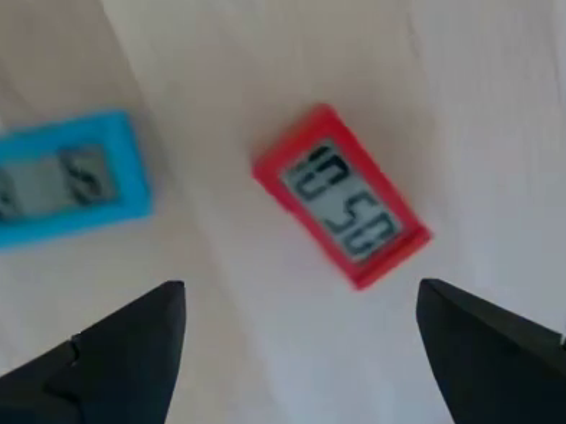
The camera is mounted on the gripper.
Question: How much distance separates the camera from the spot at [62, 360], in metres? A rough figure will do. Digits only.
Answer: 0.07

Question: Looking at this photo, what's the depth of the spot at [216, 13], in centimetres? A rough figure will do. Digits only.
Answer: 15

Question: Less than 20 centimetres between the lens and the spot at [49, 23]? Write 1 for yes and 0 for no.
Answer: 1

